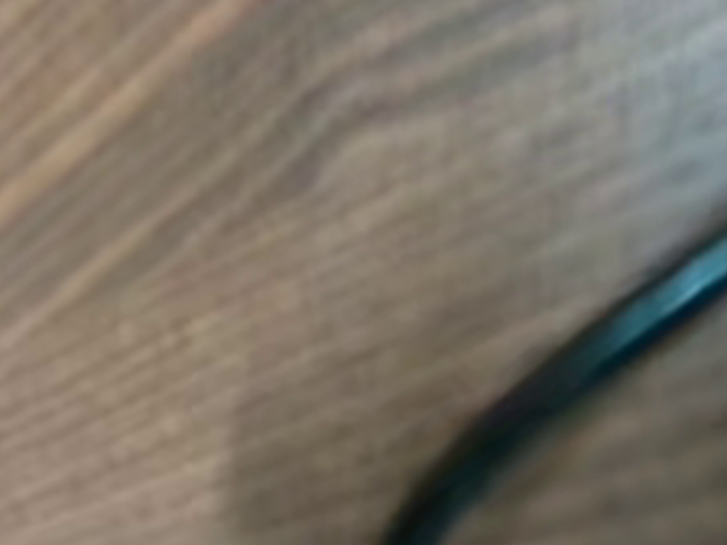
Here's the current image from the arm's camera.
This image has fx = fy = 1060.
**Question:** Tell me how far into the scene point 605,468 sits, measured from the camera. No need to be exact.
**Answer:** 11 cm.

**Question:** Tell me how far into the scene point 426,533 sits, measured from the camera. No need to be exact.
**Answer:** 12 cm.

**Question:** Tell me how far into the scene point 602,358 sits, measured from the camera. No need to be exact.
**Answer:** 10 cm.

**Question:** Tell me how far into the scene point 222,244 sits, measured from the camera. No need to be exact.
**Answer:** 13 cm.

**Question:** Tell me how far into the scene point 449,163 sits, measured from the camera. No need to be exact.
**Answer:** 11 cm.

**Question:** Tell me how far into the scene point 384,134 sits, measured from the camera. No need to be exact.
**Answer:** 11 cm.

